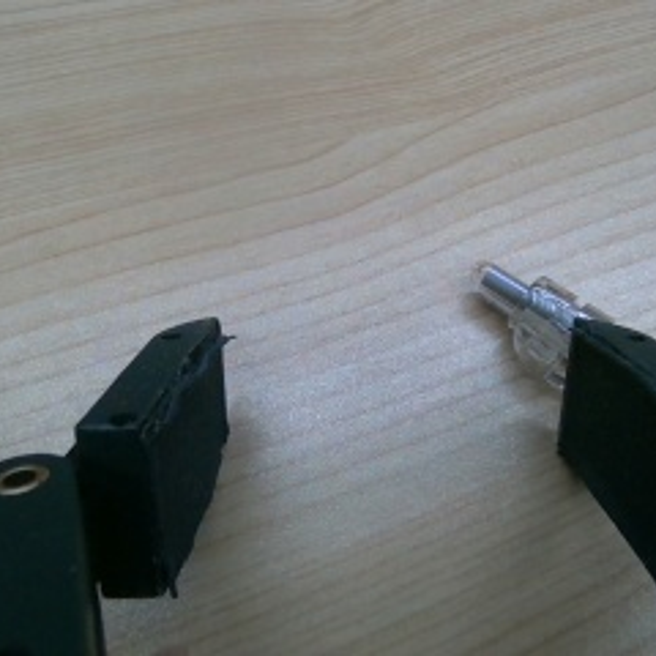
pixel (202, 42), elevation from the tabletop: 0 mm
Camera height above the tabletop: 102 mm
